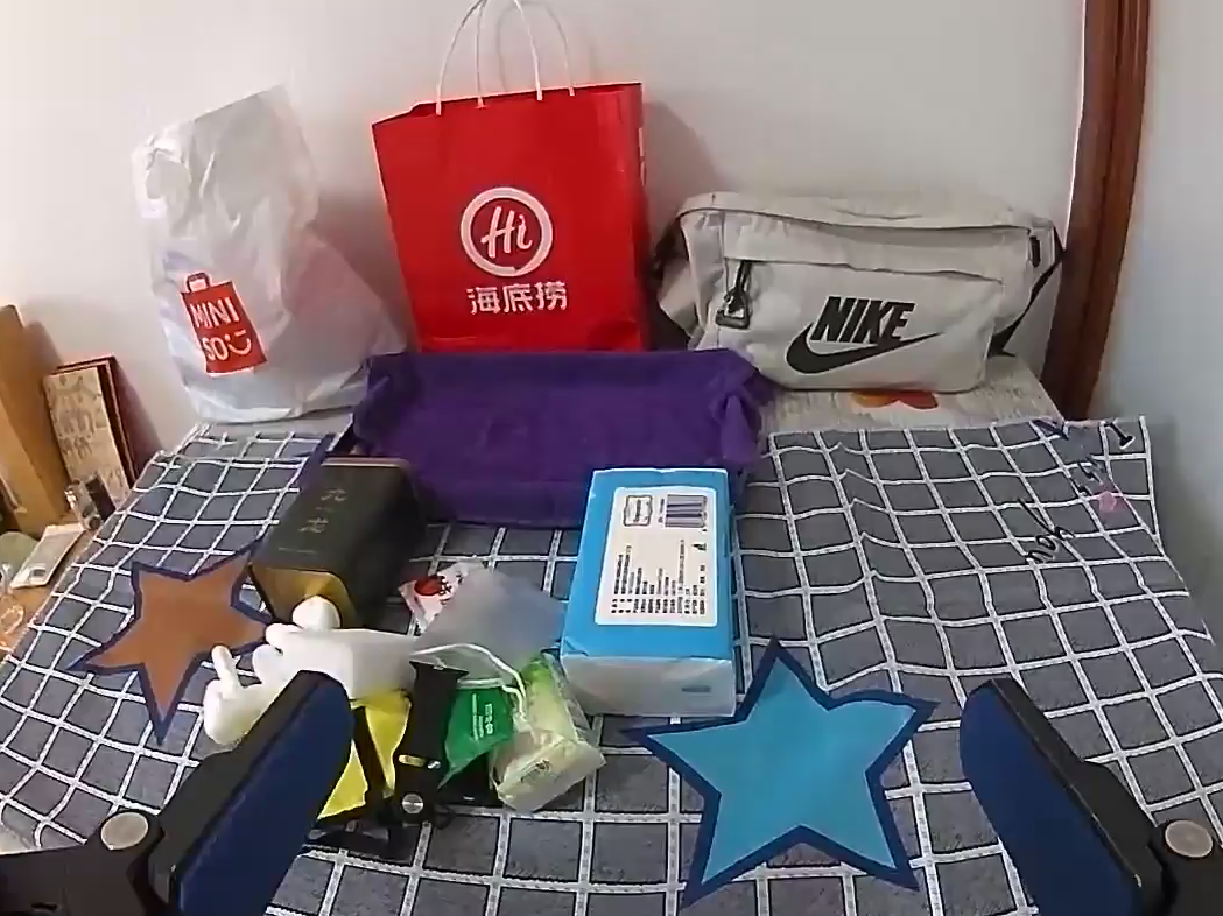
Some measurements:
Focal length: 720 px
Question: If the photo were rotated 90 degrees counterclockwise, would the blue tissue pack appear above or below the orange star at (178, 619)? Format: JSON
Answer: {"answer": "above"}

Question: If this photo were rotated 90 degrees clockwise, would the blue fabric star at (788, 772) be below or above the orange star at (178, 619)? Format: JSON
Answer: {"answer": "below"}

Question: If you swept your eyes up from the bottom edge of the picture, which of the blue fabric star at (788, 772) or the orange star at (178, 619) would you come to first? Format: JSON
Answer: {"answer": "the blue fabric star"}

